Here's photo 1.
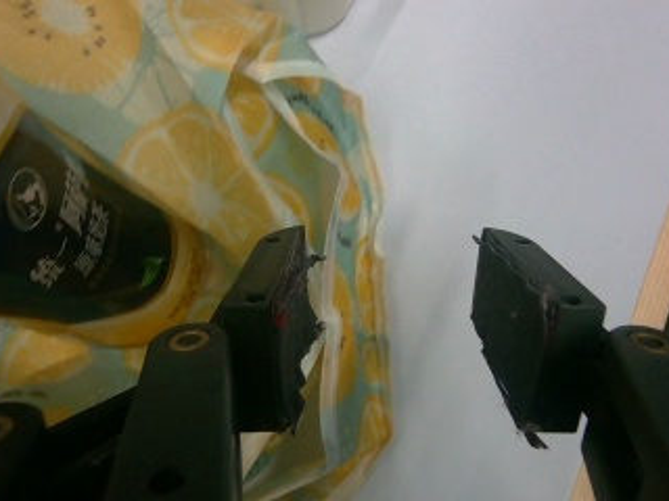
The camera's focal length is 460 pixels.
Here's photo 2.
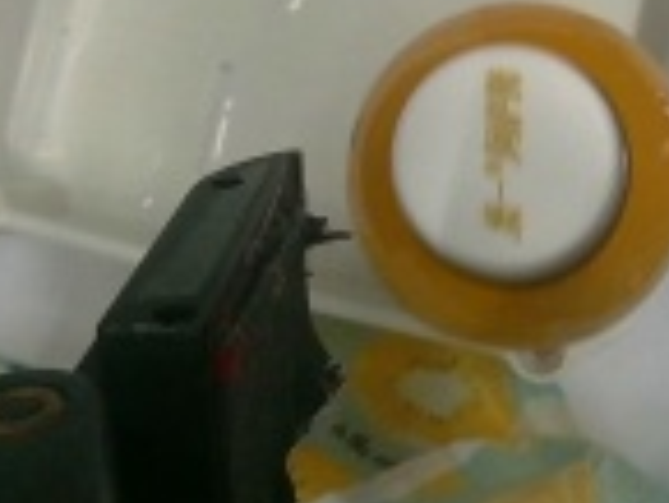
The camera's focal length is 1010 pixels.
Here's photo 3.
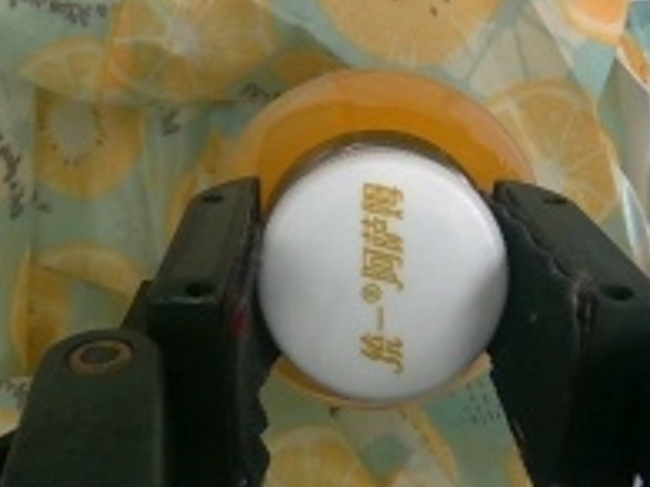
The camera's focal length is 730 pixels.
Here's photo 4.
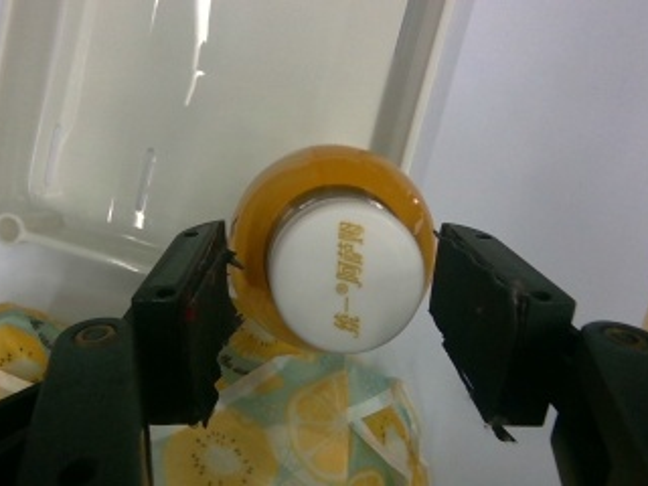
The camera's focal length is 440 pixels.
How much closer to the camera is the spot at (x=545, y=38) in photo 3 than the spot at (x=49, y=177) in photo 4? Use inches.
2.7 inches

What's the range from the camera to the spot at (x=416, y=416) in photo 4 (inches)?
10.3 inches

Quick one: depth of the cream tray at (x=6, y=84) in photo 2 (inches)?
12.6 inches

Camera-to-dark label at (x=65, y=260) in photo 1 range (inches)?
4.5 inches

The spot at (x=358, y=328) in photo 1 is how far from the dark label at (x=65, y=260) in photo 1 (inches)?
3.6 inches

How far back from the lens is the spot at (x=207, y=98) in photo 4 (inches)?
9.5 inches

